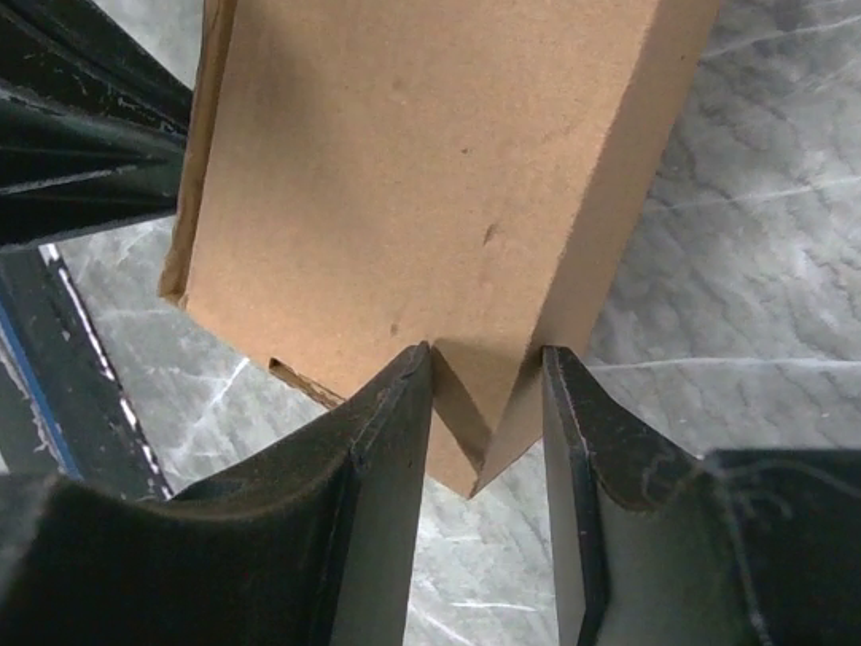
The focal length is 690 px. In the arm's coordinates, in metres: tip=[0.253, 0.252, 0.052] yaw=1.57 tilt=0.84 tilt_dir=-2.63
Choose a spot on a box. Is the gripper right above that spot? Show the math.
Box: pixel (454, 37)
Where the gripper would land: (488, 360)
Error right in the picture ≈ -0.001 m
Error up in the picture ≈ 0.065 m
Picture right, in the arm's axes = (cos(yaw), sin(yaw)) = (cos(1.57), sin(1.57)) = (0.001, 1.000)
Picture up, in the arm's axes = (-sin(yaw), cos(yaw)) = (-1.000, 0.001)
Move = error right × picture right + error up × picture up = -0.001 × (0.001, 1.000) + 0.065 × (-1.000, 0.001) = (-0.065, -0.001) m
Target = tip + move = (0.253, 0.252) + (-0.065, -0.001) = (0.188, 0.251) m
Length of the move = √((-0.065)² + (-0.001)²) = 0.065 m
Lined up (within 0.02 m)? 0.065 ≥ 0.02, so no
